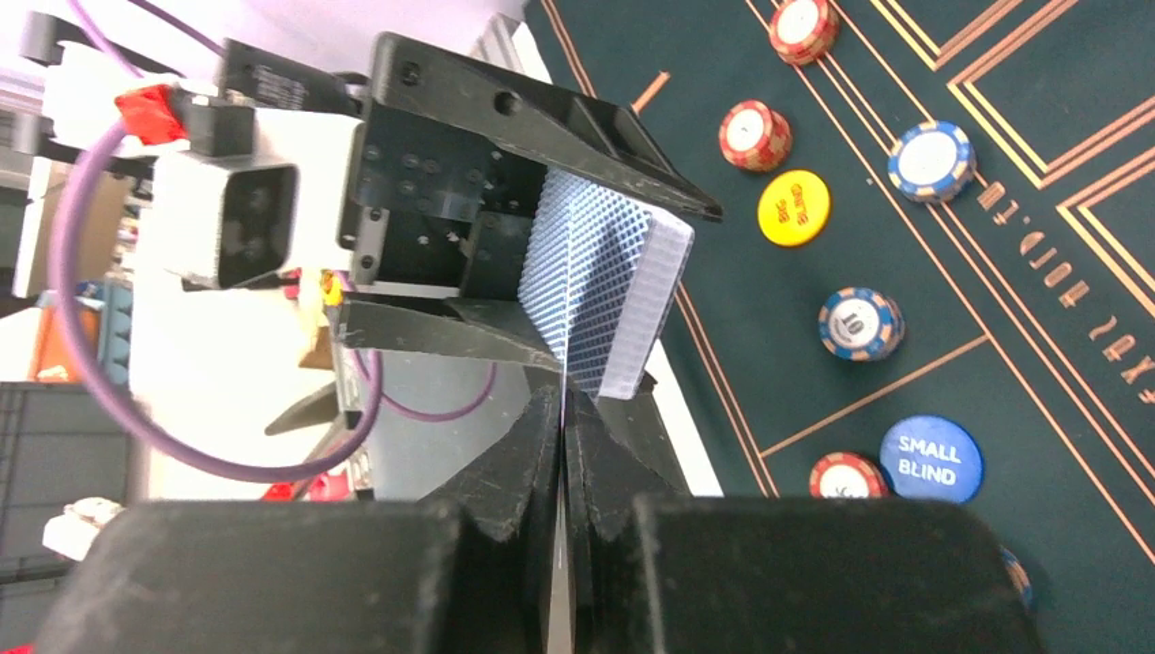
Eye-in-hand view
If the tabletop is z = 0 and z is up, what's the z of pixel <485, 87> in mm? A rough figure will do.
255 mm
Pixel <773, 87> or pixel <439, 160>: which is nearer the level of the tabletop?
pixel <773, 87>
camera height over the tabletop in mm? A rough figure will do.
355 mm
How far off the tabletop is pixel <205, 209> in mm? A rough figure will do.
324 mm
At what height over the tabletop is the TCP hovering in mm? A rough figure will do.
257 mm
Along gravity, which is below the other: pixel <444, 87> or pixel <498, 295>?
pixel <498, 295>
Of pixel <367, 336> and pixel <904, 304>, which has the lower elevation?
pixel <904, 304>
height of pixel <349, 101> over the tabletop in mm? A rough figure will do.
264 mm
